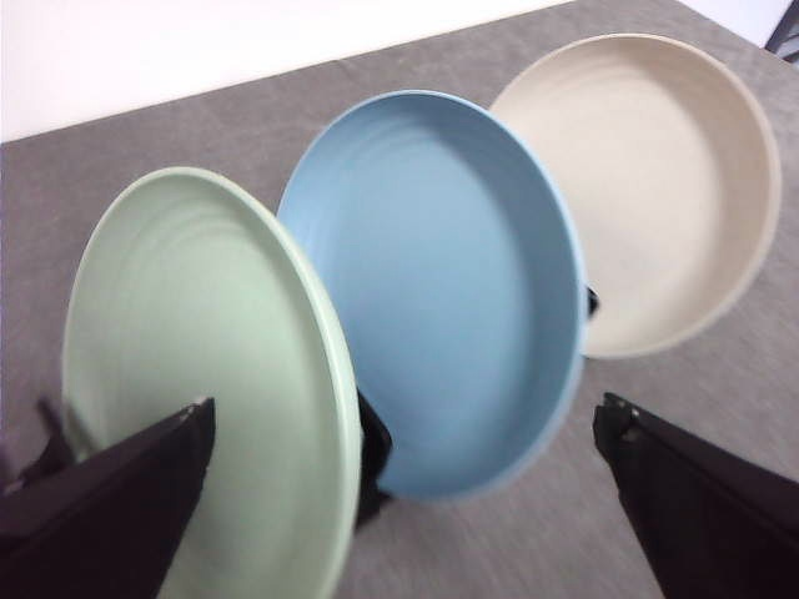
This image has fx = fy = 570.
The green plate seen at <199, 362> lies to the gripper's left.
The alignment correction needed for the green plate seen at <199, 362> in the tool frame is 9.4 cm left and 4.3 cm down.
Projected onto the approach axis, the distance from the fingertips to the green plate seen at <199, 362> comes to 11.4 cm.
